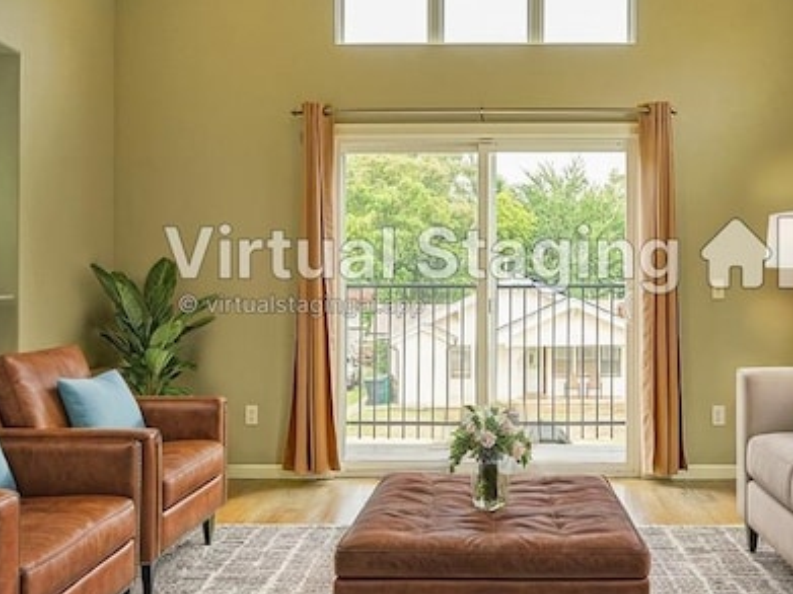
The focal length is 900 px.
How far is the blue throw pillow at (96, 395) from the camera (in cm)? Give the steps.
Edges: (60, 400), (137, 400)
Real span ≈ 32.8 cm
Apparent span = 137 - 60 = 77 px
Distance from the camera = focal length × real span / apparent span = 900 × 32.8 / 77 = 383.4 cm
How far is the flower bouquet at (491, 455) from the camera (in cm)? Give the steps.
Edges: (489, 404), (489, 512)
Real span ≈ 37.1 cm
Apparent span = 512 - 404 = 108 px
Distance from the camera = focal length × real span / apparent span = 900 × 37.1 / 108 = 309.2 cm
